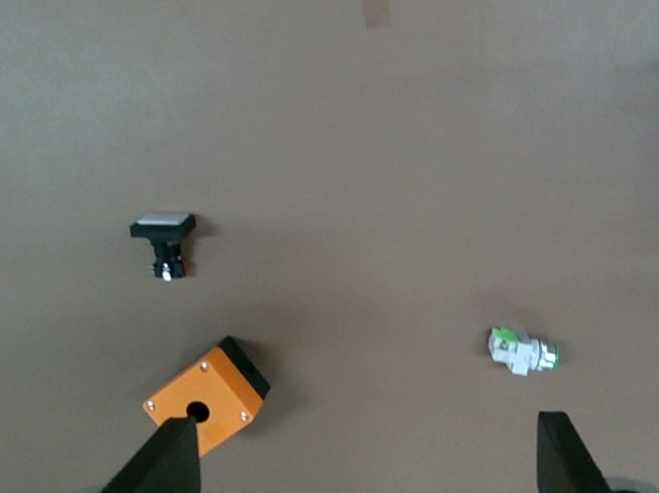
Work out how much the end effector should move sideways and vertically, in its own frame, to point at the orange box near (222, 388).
0.155 m to the left, 0.126 m down
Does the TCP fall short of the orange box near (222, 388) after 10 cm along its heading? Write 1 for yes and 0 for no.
1
